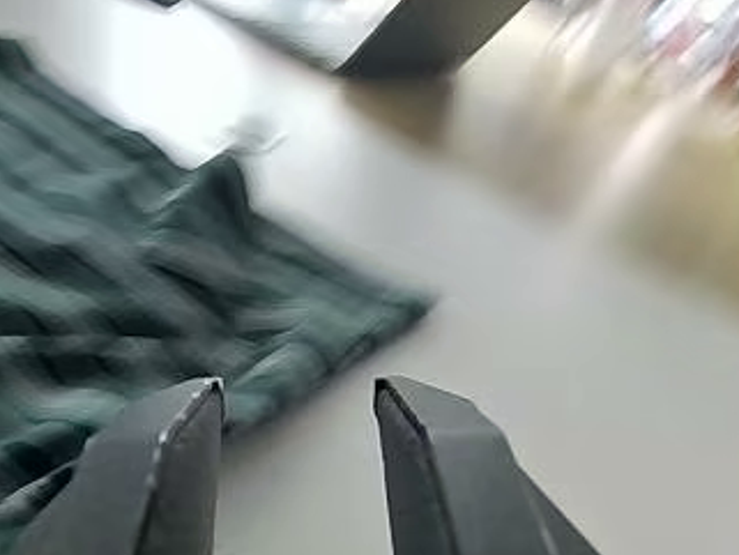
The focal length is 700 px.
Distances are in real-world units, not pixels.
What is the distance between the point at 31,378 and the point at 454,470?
0.165 metres

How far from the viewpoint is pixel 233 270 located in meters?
0.292

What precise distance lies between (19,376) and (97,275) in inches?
2.55

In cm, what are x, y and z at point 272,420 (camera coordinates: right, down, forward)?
(-3.2, 4.7, 22.5)

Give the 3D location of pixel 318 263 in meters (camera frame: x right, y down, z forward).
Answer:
(-0.024, -0.006, 0.334)

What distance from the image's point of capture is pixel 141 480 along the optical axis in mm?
65

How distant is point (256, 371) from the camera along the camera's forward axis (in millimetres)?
236

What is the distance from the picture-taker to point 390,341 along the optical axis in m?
0.297

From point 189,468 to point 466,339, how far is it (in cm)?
25.6

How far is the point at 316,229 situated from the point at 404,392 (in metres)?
0.284

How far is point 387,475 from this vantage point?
8.7cm

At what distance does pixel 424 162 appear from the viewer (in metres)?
0.534

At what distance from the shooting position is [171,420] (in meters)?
0.076

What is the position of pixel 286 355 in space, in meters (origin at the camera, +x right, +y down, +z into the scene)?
(-0.030, 0.028, 0.249)

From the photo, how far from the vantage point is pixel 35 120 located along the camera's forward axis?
355 mm

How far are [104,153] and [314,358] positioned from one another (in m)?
0.175

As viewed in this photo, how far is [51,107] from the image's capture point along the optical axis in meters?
0.376
